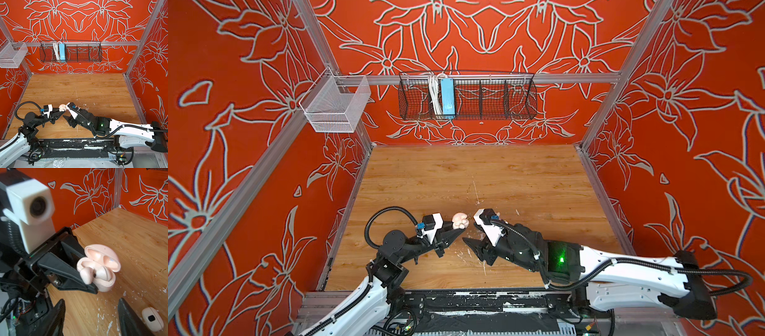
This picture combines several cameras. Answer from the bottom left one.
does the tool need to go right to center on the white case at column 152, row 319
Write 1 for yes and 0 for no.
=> 1
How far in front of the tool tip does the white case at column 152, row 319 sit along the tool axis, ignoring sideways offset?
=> 97 millimeters along the approach axis.
